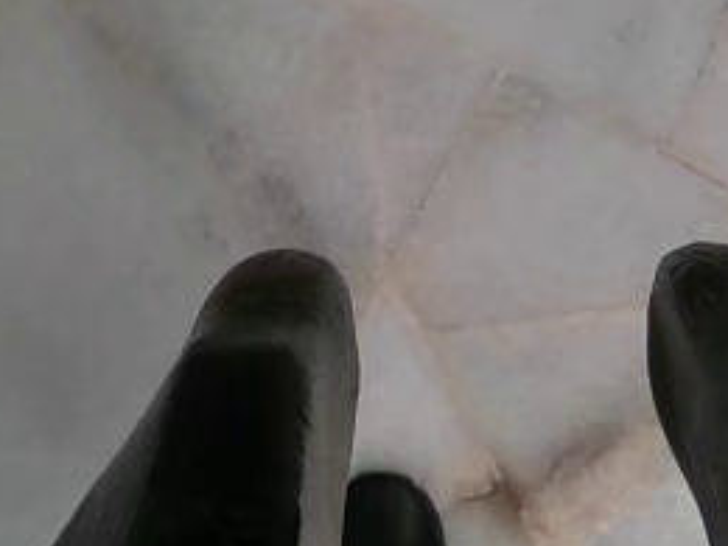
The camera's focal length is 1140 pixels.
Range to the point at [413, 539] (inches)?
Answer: 24.9 in
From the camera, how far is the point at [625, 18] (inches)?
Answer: 26.5 in
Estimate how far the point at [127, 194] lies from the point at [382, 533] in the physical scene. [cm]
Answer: 25.4 cm
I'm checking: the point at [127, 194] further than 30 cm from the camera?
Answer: Yes
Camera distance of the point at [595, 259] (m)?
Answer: 0.662 m
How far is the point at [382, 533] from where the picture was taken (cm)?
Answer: 63.0 cm
